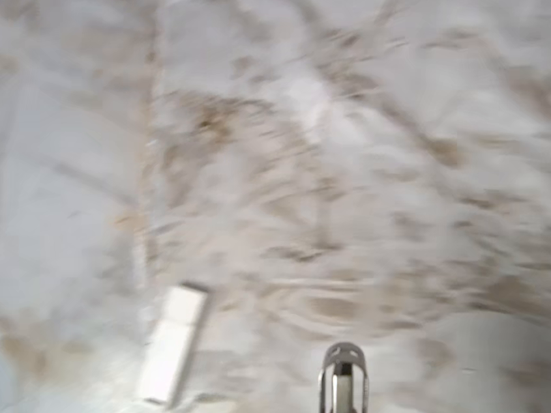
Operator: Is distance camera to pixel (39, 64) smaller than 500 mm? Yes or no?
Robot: yes
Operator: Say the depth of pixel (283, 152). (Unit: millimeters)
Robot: 244 mm
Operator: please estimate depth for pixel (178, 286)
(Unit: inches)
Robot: 9.3 in
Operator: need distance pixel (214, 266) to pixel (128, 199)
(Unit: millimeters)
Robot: 59 mm
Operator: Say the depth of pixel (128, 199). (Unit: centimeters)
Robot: 25.3 cm
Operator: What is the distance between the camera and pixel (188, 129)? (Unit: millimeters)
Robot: 257 mm
